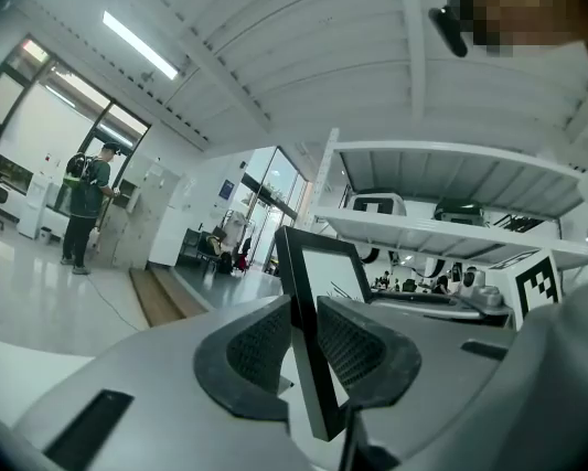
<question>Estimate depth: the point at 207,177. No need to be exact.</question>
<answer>3.5 m</answer>
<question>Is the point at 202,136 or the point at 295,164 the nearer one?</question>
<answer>the point at 202,136</answer>
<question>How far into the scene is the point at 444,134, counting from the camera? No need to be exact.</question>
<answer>1.1 m</answer>
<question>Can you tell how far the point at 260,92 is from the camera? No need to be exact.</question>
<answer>1.7 m</answer>
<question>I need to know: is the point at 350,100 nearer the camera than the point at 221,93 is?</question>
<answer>yes</answer>
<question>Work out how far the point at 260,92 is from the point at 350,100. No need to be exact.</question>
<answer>1.1 m</answer>
